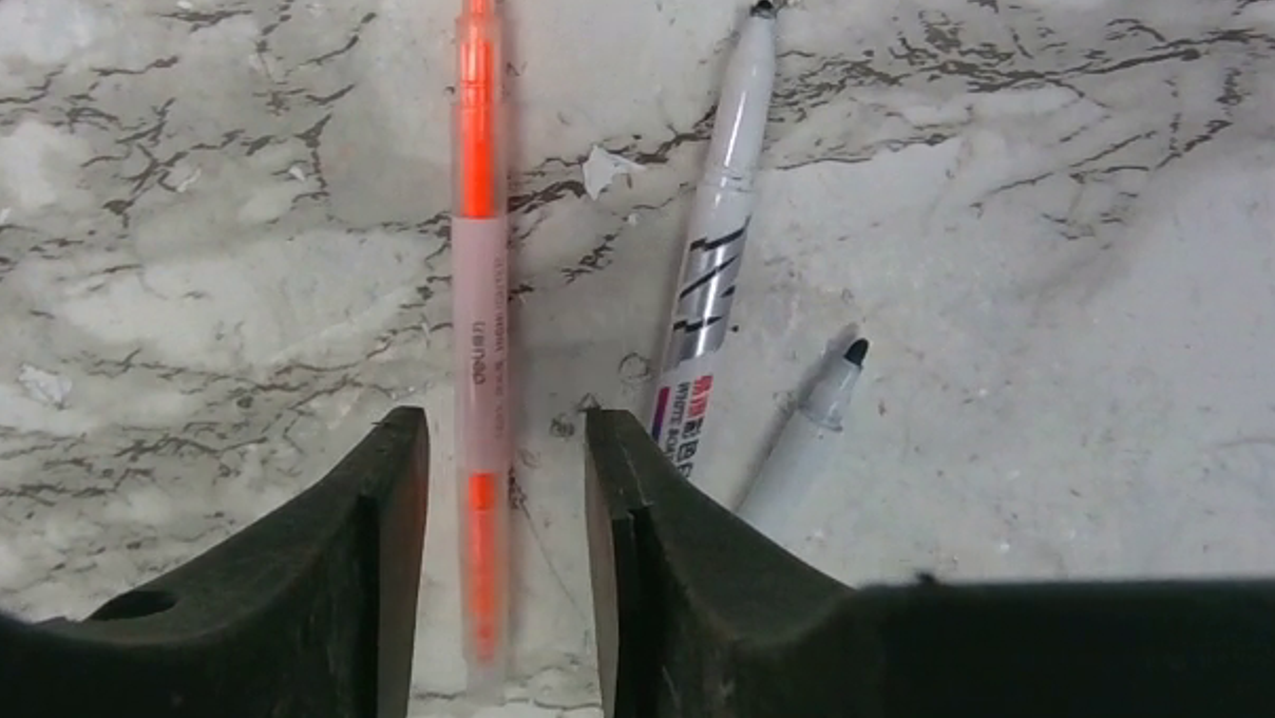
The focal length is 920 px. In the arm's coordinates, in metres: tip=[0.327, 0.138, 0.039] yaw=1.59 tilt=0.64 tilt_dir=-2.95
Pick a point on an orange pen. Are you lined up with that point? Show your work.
Orange pen: at (480, 214)
Where the gripper would land, going straight down: (531, 375)
Offset right in the image: about -0.008 m
Offset up in the image: about 0.031 m
Image right, in the arm's axes = (cos(yaw), sin(yaw)) = (cos(1.59), sin(1.59)) = (-0.019, 1.000)
Image up, in the arm's axes = (-sin(yaw), cos(yaw)) = (-1.000, -0.019)
Move = offset right * image right + offset up * image up = -0.008 * (-0.019, 1.000) + 0.031 * (-1.000, -0.019) = (-0.031, -0.009) m
Goal = tip + move = (0.327, 0.138) + (-0.031, -0.009) = (0.296, 0.129) m
Length of the move = sqrt((-0.031)^2 + (-0.009)^2) = 0.032 m
Lined up (within 0.02 m)? 0.032 >= 0.02, so no
